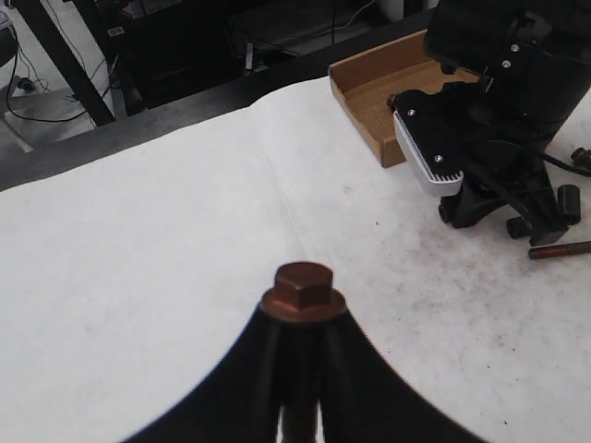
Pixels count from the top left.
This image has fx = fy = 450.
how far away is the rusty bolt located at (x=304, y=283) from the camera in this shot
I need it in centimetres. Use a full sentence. The range from the camera to the rusty bolt located at (x=304, y=283) is 10.2 centimetres.
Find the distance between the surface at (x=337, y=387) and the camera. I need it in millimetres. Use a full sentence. Measured from the camera, the surface at (x=337, y=387) is 88 millimetres away.
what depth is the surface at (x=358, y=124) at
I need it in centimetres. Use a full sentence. The surface at (x=358, y=124) lies at roughly 49.8 centimetres from the camera.
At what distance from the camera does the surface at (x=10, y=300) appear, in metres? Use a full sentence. Looking through the camera, the surface at (x=10, y=300) is about 0.459 metres away.
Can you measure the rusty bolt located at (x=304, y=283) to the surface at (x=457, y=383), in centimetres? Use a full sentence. The straight-line distance between the rusty bolt located at (x=304, y=283) and the surface at (x=457, y=383) is 28.9 centimetres.
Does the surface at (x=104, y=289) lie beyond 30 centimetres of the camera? Yep.
